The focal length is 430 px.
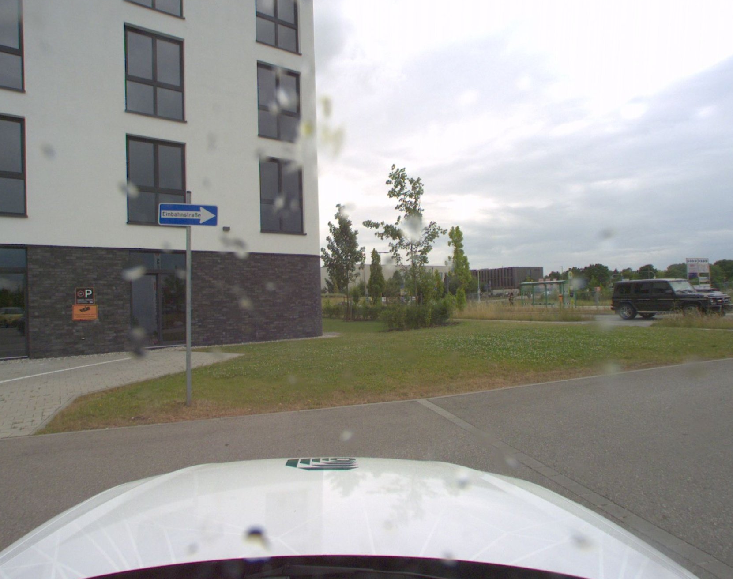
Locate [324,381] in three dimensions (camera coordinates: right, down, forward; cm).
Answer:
(-75, 151, 711)

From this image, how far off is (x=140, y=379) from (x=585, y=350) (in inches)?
363

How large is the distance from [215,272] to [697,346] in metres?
12.3

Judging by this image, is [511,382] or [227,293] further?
[227,293]

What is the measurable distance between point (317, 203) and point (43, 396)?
10.9m

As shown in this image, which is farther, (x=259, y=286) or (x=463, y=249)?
(x=463, y=249)

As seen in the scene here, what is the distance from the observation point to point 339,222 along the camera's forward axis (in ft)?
81.4

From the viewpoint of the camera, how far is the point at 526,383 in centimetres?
708

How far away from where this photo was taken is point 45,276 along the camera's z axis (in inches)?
398

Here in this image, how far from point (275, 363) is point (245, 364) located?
672 millimetres

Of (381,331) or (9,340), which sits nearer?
(9,340)

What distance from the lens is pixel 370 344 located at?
471 inches

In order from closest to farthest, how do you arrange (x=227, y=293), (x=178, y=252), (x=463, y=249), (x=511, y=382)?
(x=511, y=382), (x=178, y=252), (x=227, y=293), (x=463, y=249)

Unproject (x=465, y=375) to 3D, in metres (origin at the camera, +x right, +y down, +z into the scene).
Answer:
(1.63, 1.46, 7.60)

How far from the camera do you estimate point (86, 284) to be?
10.7 m

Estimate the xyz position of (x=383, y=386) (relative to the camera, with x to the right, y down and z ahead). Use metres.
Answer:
(0.21, 1.50, 6.79)

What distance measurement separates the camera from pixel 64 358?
10188 millimetres

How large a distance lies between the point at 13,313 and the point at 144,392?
6.60 m

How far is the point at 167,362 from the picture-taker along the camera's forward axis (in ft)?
30.7

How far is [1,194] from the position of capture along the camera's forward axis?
32.2 feet

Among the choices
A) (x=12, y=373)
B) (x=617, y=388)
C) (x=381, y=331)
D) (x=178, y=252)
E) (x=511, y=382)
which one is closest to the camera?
(x=617, y=388)

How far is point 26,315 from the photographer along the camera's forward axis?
9.95m

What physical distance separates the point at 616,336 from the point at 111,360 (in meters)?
13.0
